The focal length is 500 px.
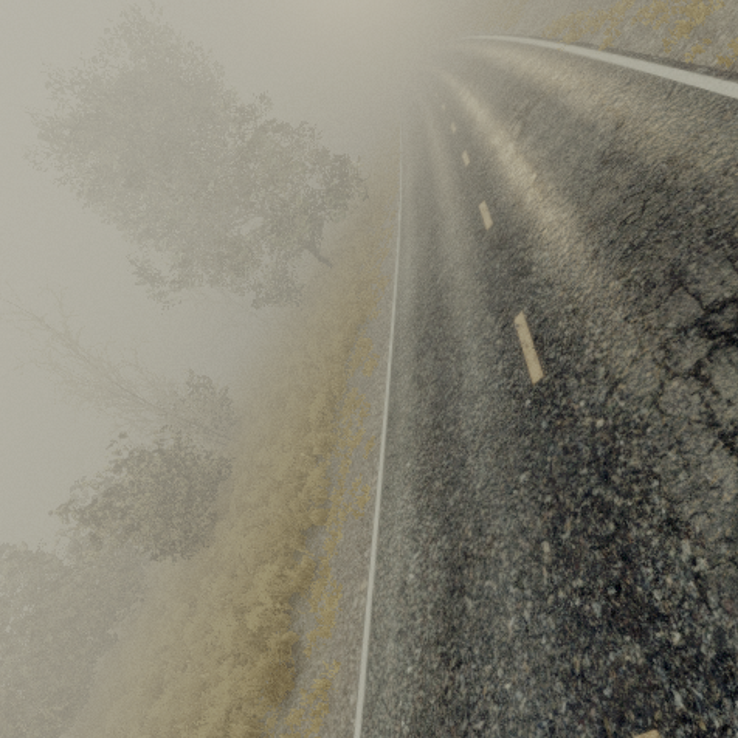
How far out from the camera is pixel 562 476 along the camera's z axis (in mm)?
4675

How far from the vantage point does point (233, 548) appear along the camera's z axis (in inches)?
599

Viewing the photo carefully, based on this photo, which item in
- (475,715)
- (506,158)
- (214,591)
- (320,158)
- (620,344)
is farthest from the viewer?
(320,158)

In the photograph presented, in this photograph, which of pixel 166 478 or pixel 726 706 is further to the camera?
pixel 166 478

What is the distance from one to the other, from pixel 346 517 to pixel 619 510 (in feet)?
20.3

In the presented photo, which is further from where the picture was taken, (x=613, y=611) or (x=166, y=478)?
(x=166, y=478)

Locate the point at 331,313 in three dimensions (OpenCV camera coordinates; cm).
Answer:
(-143, -226, 2008)

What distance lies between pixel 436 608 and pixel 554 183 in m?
6.84

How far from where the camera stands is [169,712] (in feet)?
38.4

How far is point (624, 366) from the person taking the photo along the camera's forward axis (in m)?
4.67

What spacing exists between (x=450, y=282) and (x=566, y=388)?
17.3 feet

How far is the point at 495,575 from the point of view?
191 inches

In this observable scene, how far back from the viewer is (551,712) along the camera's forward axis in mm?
3650

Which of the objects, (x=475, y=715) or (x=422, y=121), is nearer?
(x=475, y=715)

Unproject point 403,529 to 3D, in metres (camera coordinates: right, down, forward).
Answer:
(0.52, 2.20, 6.93)

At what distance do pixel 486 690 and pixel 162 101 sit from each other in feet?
83.6

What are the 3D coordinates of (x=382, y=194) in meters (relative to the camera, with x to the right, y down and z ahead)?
(0.84, -9.75, 27.24)

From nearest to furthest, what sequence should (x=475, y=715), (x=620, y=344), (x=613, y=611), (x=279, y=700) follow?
1. (x=613, y=611)
2. (x=475, y=715)
3. (x=620, y=344)
4. (x=279, y=700)

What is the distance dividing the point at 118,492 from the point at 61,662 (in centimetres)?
736

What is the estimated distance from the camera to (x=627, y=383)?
453 centimetres

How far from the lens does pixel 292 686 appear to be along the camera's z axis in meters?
7.90

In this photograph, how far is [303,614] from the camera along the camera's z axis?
8.93m

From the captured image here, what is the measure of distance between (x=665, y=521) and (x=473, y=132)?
14.5m
